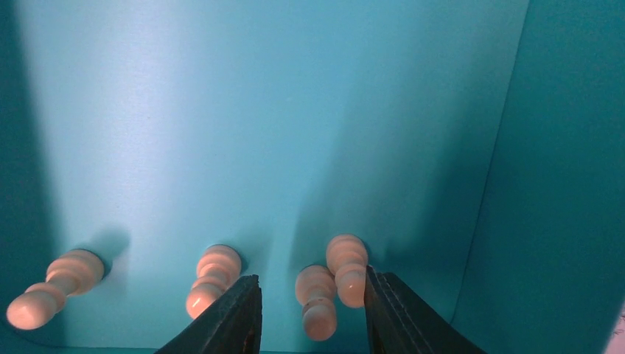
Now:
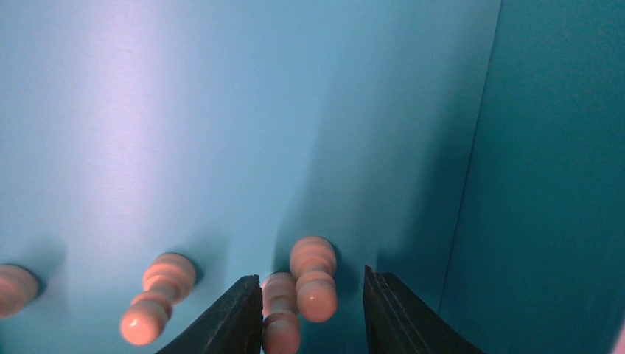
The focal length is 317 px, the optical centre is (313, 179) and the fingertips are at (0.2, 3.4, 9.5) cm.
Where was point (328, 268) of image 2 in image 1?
[359, 261]
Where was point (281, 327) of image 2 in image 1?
[319, 311]
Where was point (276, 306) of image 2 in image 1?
[314, 293]
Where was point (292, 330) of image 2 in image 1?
[330, 313]
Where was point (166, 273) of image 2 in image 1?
[218, 261]
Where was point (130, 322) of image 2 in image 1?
[194, 301]
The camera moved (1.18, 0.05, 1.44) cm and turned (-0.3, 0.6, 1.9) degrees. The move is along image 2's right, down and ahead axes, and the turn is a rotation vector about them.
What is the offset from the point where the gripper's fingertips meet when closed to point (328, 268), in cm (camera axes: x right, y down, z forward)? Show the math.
Same point in image 1: (359, 261)
Lens distortion: small
With the camera's turn undone = (359, 261) rotated by (0.3, -0.6, -1.9) degrees = (358, 258)
Parallax in x = 358 - 328 = 30 px
Pixels from centre = 358 - 313 = 45 px
Depth = (focal length * move right - pixels from centre * move ahead) / parallax = (317 * 1.18 - 45 * 1.44) / 30 = (374.06 - 64.8) / 30 = 309.26 / 30 = 10.3 cm
Right of the camera = (x - centre x) * depth / focal length = (328 - 313) * 10.3 / 317 = 0.5 cm
Down from the camera = (y - centre y) * depth / focal length = (268 - 179) * 10.3 / 317 = 2.9 cm
Offset = (right, down, depth) - fingertips = (0.5, 2.9, 10.3) - (0.2, 3.4, 9.5) = (0.3, -0.5, 0.8) cm
Between the fingers? maybe
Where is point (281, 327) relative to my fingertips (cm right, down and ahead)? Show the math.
Same point in image 1: (319, 311)
Lens distortion: small
With the camera's turn undone = (319, 311) rotated by (0.3, -0.6, -1.9) degrees = (320, 309)
Parallax in x = 320 - 281 = 39 px
Pixels from centre = 320 - 313 = 7 px
Depth = (focal length * move right - pixels from centre * move ahead) / parallax = (317 * 1.18 - 7 * 1.44) / 39 = (374.06 - 10.08) / 39 = 363.98 / 39 = 9.3 cm
Right of the camera = (x - centre x) * depth / focal length = (281 - 313) * 9.3 / 317 = -0.9 cm
Down from the camera = (y - centre y) * depth / focal length = (327 - 179) * 9.3 / 317 = 4.3 cm
Offset = (right, down, depth) - fingertips = (-0.9, 4.3, 9.3) - (0.2, 3.4, 9.5) = (-1.1, 0.9, -0.2) cm
Between the fingers? yes
